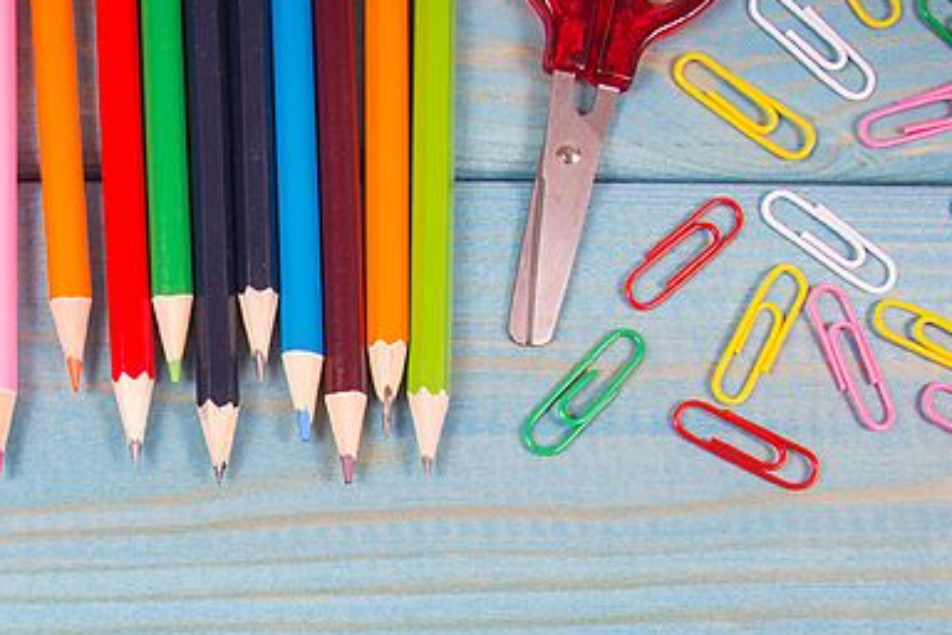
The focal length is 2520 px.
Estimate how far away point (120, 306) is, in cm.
41.5
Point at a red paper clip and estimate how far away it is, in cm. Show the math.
Pixel: (749, 457)
Opposite edges: (673, 412), (819, 477)
Size in pixels = √((819 − 673)² + (477 − 412)²) = 160 px
Physical size ≈ 2.7 cm
Depth = focal length × physical size ÷ size in pixels = 2520 × 2.7 ÷ 160 = 42.5 cm
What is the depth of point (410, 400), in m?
0.419
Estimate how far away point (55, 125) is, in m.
0.419
